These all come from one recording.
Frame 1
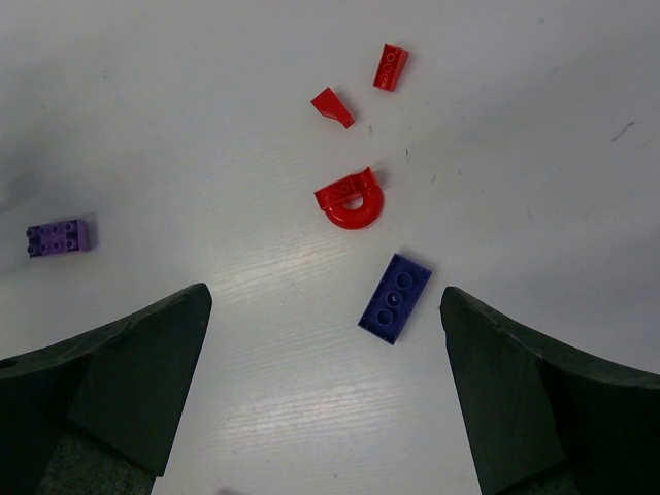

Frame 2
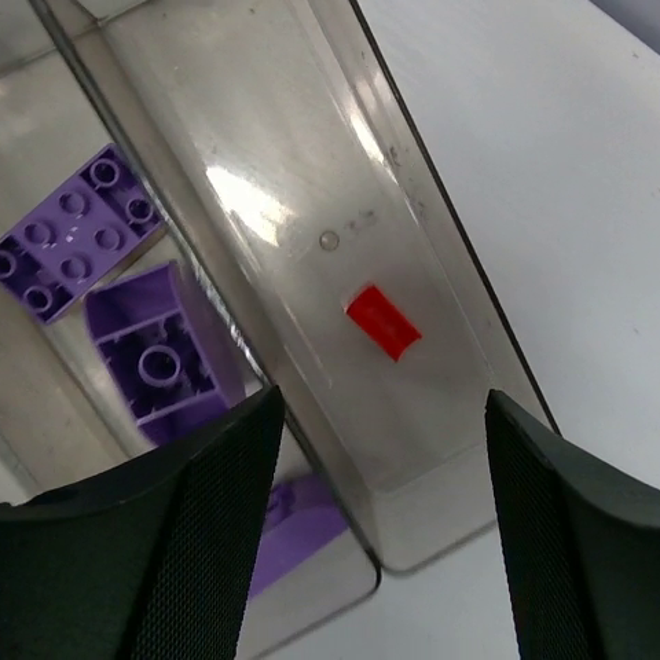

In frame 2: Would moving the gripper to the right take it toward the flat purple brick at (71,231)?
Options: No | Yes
No
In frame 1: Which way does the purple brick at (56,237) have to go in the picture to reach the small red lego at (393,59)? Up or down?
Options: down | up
up
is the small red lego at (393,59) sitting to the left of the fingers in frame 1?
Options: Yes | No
No
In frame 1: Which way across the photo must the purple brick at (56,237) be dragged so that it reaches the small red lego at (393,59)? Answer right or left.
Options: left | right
right
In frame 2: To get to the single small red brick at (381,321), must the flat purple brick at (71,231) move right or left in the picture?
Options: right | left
right
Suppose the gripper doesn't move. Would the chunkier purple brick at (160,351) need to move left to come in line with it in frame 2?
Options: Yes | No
No
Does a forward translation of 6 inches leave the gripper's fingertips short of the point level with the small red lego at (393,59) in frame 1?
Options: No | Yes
Yes
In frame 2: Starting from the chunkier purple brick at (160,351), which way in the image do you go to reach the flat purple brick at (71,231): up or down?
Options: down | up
up
